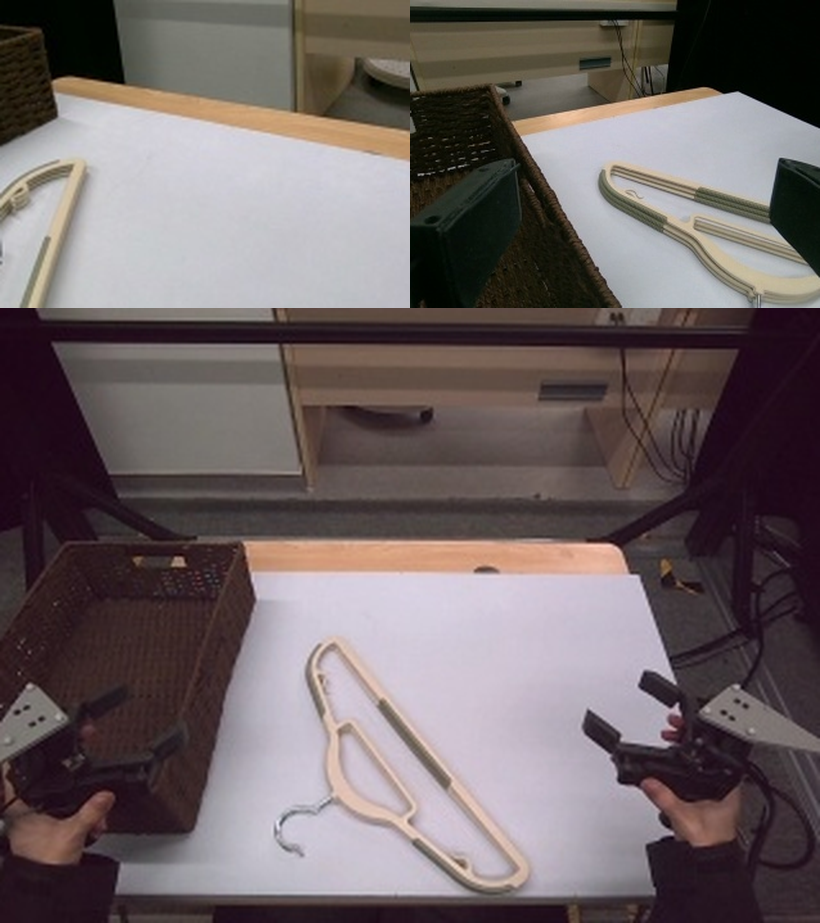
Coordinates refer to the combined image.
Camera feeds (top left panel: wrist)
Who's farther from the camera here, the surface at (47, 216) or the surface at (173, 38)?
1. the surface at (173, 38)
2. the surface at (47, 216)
1.

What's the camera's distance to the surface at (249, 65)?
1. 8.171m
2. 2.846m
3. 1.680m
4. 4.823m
3.

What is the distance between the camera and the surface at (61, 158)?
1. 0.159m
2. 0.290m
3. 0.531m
3.

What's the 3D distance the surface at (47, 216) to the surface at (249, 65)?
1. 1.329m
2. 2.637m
1.

